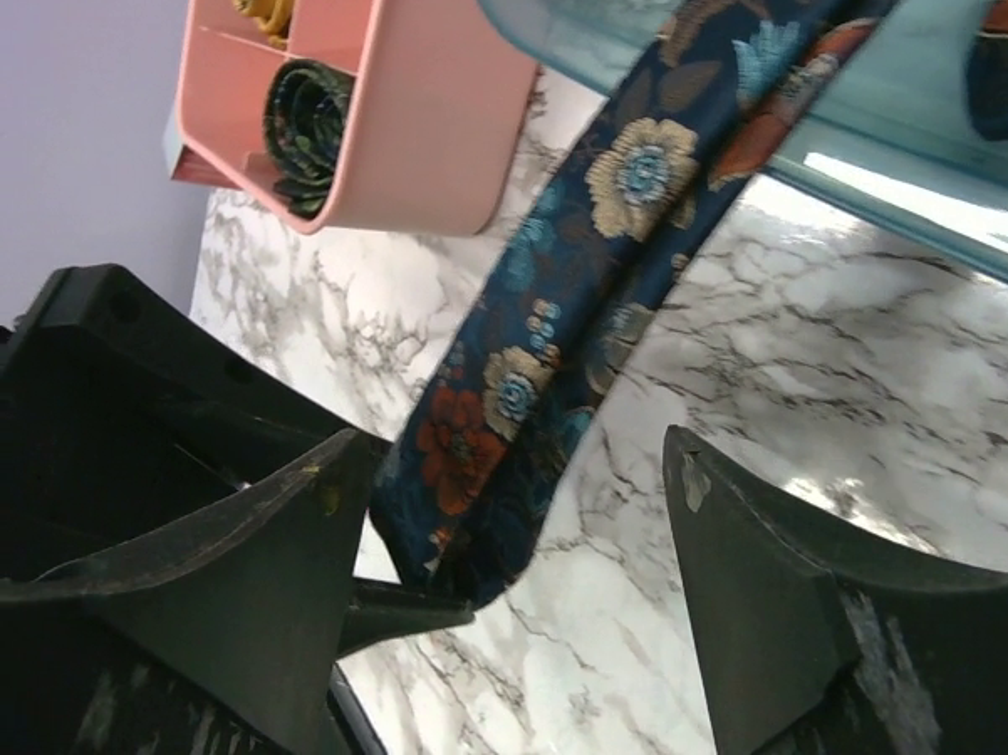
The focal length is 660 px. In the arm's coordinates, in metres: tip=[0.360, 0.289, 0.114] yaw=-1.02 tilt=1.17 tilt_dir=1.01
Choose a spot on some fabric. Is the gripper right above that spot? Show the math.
Fabric: at (774, 24)
Spot straight below the gripper: (543, 441)
Error right in the image ≈ 0.062 m
Error up in the image ≈ 0.076 m
Image right, in the arm's axes = (cos(yaw), sin(yaw)) = (cos(-1.02), sin(-1.02)) = (0.523, -0.852)
Image up, in the arm's axes = (-sin(yaw), cos(yaw)) = (0.852, 0.523)
Move = error right × image right + error up × image up = 0.062 × (0.523, -0.852) + 0.076 × (0.852, 0.523) = (0.097, -0.013) m
New position = tip + move = (0.360, 0.289) + (0.097, -0.013) = (0.457, 0.276) m
Distance to move = √(0.097² + (-0.013)²) = 0.098 m
Lined up (within 0.02 m)? 0.098 ≥ 0.02, so no
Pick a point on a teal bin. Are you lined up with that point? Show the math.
Teal bin: at (889, 150)
Spot straight below the gripper: (543, 441)
Error right in the image ≈ 0.077 m
Error up in the image ≈ 0.050 m
Image right, in the arm's axes = (cos(yaw), sin(yaw)) = (cos(-1.02), sin(-1.02)) = (0.523, -0.852)
Image up, in the arm's axes = (-sin(yaw), cos(yaw)) = (0.852, 0.523)
Move = error right × image right + error up × image up = 0.077 × (0.523, -0.852) + 0.050 × (0.852, 0.523) = (0.083, -0.039) m
New position = tip + move = (0.360, 0.289) + (0.083, -0.039) = (0.443, 0.250) m
Distance to move = √(0.083² + (-0.039)²) = 0.092 m
Lined up (within 0.02 m)? 0.092 ≥ 0.02, so no
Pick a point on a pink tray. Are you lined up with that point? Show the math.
Pink tray: at (393, 17)
Spot straight below the gripper: (543, 441)
Error right in the image ≈ -0.076 m
Error up in the image ≈ 0.144 m
Image right, in the arm's axes = (cos(yaw), sin(yaw)) = (cos(-1.02), sin(-1.02)) = (0.523, -0.852)
Image up, in the arm's axes = (-sin(yaw), cos(yaw)) = (0.852, 0.523)
Move = error right × image right + error up × image up = -0.076 × (0.523, -0.852) + 0.144 × (0.852, 0.523) = (0.083, 0.140) m
New position = tip + move = (0.360, 0.289) + (0.083, 0.140) = (0.443, 0.429) m
Distance to move = √(0.083² + 0.140²) = 0.163 m
Lined up (within 0.02 m)? 0.163 ≥ 0.02, so no
